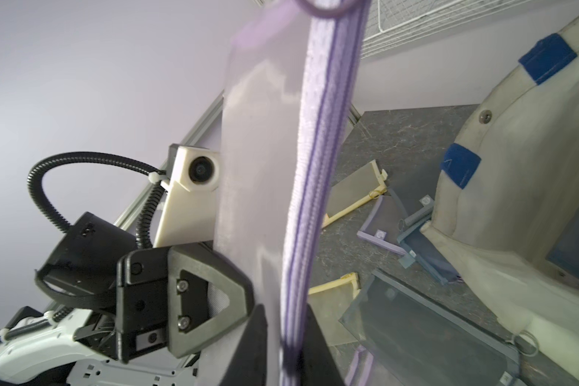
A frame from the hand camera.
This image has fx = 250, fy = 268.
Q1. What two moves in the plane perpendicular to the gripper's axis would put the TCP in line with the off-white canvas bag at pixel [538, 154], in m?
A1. Right 0.305 m, down 0.022 m.

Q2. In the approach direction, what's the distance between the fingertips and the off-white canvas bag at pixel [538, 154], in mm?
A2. 217 mm.

